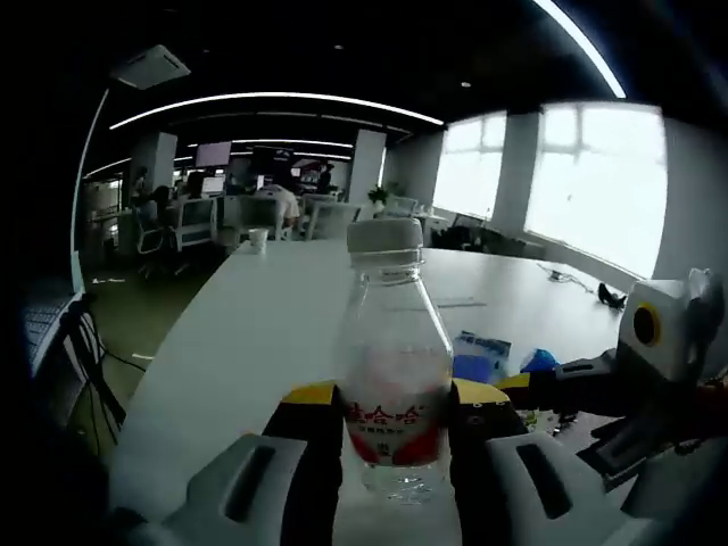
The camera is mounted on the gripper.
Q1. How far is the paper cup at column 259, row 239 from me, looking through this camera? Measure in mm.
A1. 732 mm.

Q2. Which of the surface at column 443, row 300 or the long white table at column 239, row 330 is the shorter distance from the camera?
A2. The long white table at column 239, row 330.

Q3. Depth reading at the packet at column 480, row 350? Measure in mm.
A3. 391 mm.

